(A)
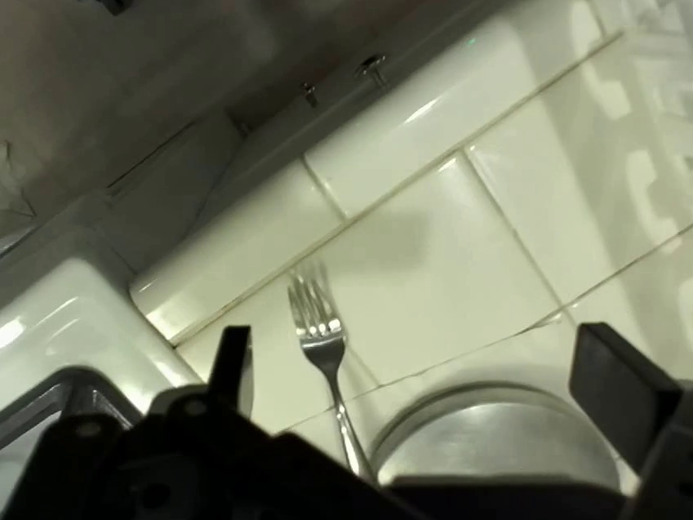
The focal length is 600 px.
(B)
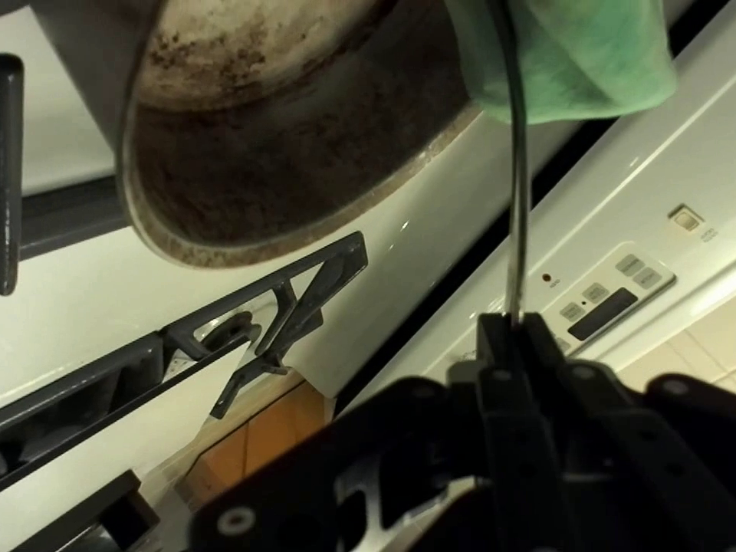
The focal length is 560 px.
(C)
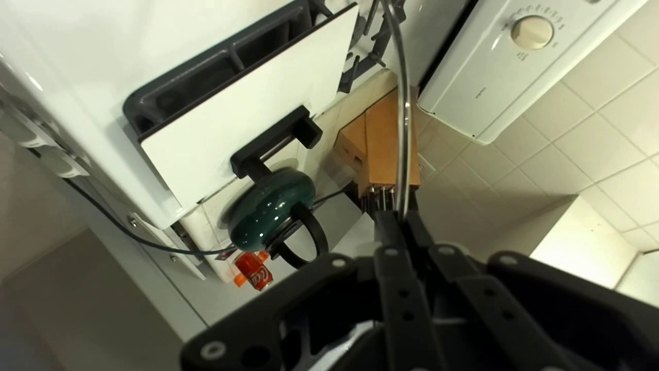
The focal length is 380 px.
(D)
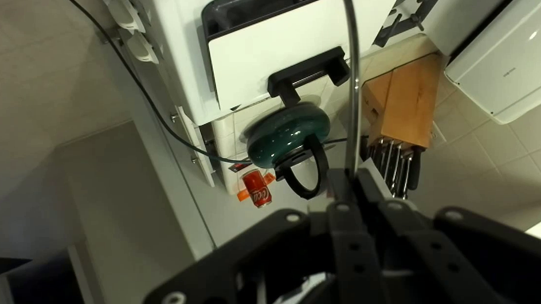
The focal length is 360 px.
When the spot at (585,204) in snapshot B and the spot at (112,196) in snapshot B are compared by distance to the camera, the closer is the spot at (112,196) in snapshot B.
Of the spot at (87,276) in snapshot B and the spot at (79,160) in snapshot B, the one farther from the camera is the spot at (87,276) in snapshot B.
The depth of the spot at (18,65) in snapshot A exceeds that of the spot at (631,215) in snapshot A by 766 mm.
